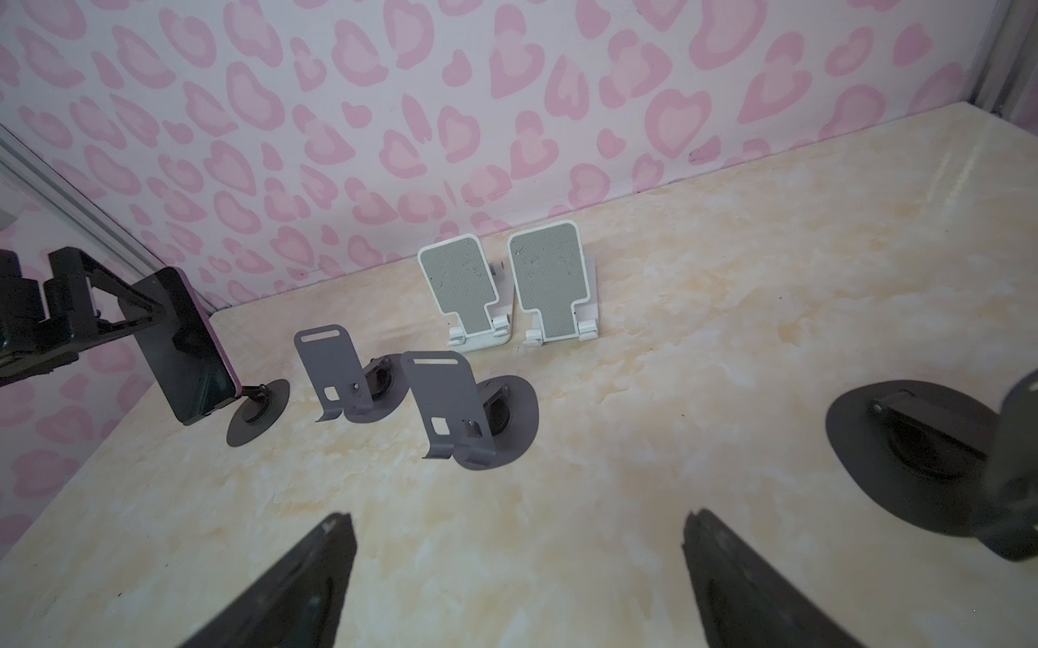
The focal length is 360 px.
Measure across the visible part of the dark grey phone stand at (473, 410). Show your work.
True size ≈ 9.9 cm
Opposite edges: (420, 411), (538, 409)
Size in the image = √((538 - 420)² + (411 - 409)²) = 118 px
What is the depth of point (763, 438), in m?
0.23
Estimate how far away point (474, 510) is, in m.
0.27
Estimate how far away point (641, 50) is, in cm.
39.2
